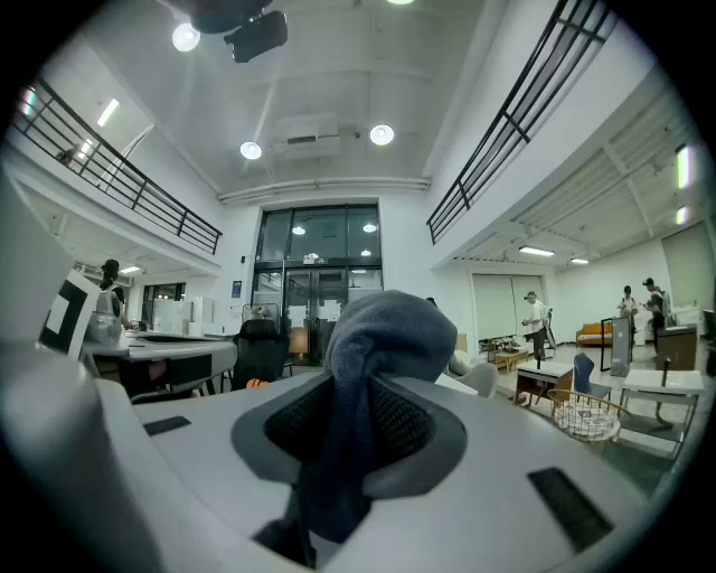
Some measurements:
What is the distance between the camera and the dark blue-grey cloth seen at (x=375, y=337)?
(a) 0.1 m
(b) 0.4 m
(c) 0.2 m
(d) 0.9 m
(a) 0.1 m
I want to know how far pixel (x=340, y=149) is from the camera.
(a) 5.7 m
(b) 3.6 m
(b) 3.6 m
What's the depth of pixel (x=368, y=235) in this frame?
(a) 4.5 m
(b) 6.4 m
(a) 4.5 m
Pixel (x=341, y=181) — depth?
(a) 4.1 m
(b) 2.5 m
(a) 4.1 m
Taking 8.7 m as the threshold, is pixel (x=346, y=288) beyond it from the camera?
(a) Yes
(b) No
(b) No
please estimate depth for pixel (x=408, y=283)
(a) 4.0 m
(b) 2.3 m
(a) 4.0 m
